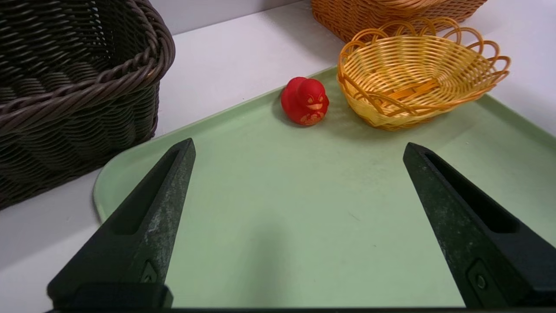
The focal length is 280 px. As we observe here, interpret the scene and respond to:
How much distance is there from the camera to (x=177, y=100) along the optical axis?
29.0cm

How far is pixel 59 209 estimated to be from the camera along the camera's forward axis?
0.702 feet

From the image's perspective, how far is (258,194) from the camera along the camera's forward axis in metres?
0.23

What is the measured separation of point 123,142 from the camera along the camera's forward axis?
22.0 centimetres

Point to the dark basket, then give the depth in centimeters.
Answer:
(77,86), 15.3 centimeters

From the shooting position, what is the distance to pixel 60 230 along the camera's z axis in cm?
20.4

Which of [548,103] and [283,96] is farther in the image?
[548,103]

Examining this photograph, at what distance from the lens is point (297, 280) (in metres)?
0.19

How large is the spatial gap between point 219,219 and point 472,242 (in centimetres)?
17.3

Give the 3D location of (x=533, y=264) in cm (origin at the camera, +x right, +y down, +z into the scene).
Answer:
(5.9, 2.5, 6.4)

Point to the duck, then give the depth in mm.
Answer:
(305,101), 255 mm

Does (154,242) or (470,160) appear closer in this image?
(154,242)

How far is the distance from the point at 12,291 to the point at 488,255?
0.846 feet

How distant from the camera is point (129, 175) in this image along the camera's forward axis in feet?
0.76

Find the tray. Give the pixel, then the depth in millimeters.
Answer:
(282, 226), 216 millimeters

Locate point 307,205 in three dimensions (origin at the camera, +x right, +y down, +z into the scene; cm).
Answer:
(2.4, 4.0, 22.8)

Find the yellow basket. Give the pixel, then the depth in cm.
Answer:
[417,86], 30.4 cm

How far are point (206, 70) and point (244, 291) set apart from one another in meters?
0.24

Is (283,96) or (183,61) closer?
(283,96)

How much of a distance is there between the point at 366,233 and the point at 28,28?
1.138 feet

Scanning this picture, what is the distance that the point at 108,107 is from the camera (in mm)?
172
